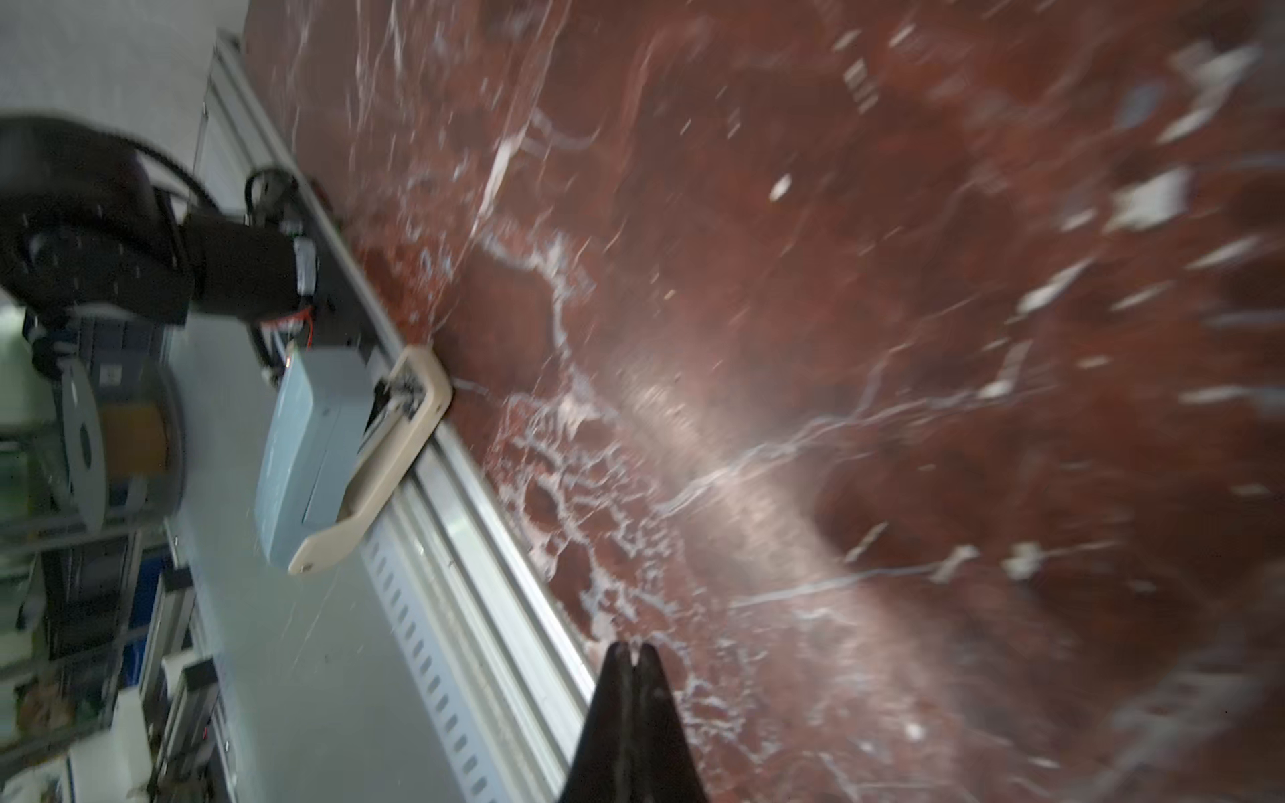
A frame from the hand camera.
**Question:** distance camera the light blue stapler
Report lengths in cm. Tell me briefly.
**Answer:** 22.1 centimeters, roughly.

